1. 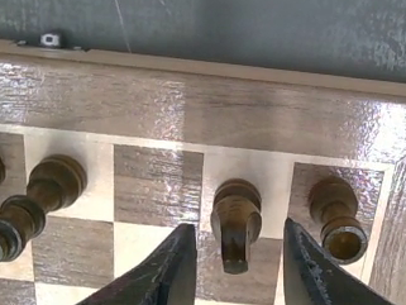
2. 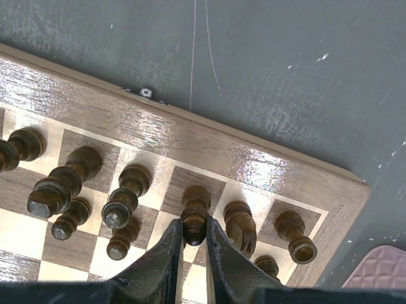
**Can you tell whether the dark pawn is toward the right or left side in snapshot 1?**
left

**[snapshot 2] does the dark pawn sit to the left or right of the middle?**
left

